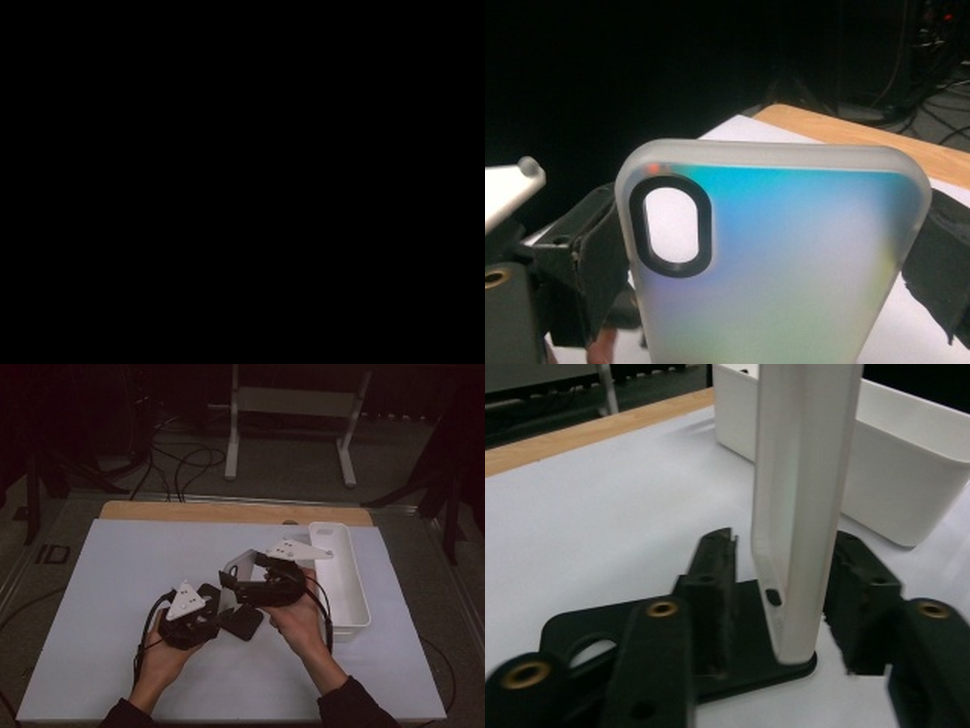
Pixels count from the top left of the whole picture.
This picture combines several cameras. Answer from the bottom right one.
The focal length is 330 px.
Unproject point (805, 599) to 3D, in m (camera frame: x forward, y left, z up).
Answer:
(0.080, -0.019, -0.013)

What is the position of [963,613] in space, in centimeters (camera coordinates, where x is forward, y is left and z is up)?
(24.0, -18.1, -5.2)

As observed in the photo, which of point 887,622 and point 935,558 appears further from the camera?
point 935,558

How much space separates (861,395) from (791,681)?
0.959 feet

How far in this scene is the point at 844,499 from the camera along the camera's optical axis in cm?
30.5

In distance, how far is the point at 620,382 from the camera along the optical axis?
7.112 feet

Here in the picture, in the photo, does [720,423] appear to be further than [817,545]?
Yes

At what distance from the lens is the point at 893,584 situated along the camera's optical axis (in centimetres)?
7.3

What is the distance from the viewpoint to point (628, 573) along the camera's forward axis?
0.258 meters

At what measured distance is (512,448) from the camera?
0.420 metres

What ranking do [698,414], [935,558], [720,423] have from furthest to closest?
[698,414] > [720,423] > [935,558]

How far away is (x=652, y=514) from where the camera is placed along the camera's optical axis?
30.8 centimetres

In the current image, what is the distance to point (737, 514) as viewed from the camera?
314 millimetres

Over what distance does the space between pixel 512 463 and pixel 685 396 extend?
29.2cm

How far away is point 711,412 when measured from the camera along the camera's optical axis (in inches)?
18.81

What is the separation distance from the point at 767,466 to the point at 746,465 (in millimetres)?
225

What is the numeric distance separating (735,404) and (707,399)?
0.229 m
